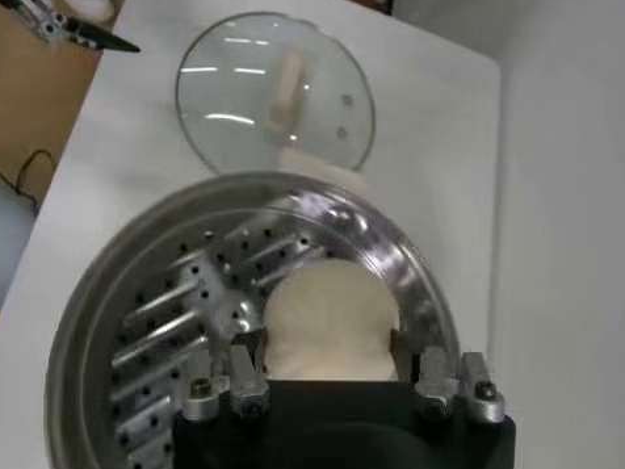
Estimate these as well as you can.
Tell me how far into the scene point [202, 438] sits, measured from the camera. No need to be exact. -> Approximately 13 centimeters.
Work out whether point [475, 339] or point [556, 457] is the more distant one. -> Point [475, 339].
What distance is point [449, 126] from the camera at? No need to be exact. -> Approximately 67 centimeters.
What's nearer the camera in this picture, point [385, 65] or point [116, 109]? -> Point [116, 109].
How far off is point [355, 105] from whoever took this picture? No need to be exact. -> Approximately 63 centimeters.
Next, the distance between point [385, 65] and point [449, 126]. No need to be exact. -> Approximately 14 centimeters.
